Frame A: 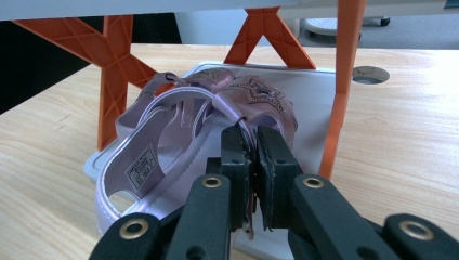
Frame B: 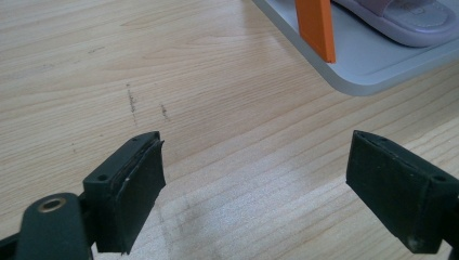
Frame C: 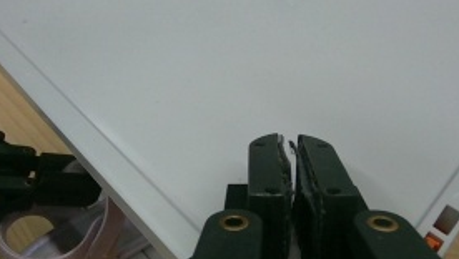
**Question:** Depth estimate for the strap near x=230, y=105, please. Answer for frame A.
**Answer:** 115 millimeters, roughly.

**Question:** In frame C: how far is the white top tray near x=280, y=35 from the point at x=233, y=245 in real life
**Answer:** Best guess: 126 millimeters.

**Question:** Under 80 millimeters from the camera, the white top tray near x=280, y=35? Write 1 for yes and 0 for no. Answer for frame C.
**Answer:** 0

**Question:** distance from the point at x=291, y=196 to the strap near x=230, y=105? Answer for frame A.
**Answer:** 57 millimeters or so.

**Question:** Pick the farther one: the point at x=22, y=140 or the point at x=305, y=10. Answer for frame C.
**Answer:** The point at x=22, y=140 is deeper.

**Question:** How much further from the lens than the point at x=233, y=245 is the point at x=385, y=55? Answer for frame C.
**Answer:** Close to 93 millimeters.

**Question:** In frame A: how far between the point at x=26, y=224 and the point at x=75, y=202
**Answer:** approx 45 millimeters

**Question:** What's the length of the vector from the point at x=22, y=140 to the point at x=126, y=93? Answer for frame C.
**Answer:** The distance is about 269 millimeters.

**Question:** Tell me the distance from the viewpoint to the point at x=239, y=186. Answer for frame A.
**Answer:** Looks like 78 millimeters.

